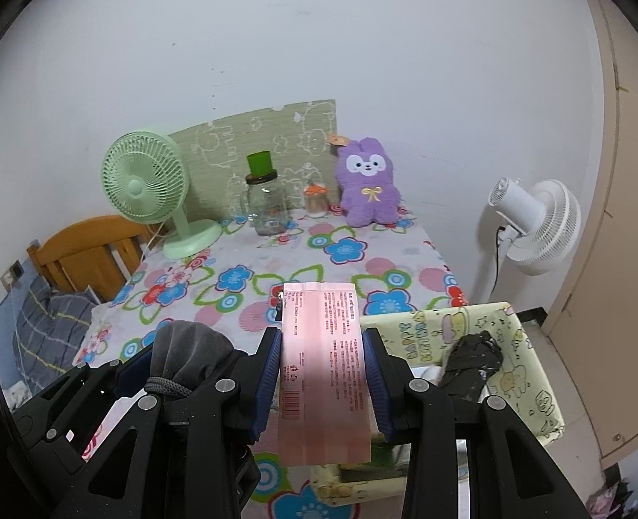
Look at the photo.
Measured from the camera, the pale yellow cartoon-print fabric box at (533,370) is 16 cm away.
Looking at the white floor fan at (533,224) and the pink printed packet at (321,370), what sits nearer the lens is the pink printed packet.
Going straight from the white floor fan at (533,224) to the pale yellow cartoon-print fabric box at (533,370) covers 56 cm.
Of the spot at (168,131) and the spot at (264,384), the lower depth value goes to the spot at (264,384).
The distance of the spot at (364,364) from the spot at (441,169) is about 70 cm.
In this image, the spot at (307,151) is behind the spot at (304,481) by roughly 45 cm.
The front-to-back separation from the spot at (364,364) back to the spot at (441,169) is 55 cm.
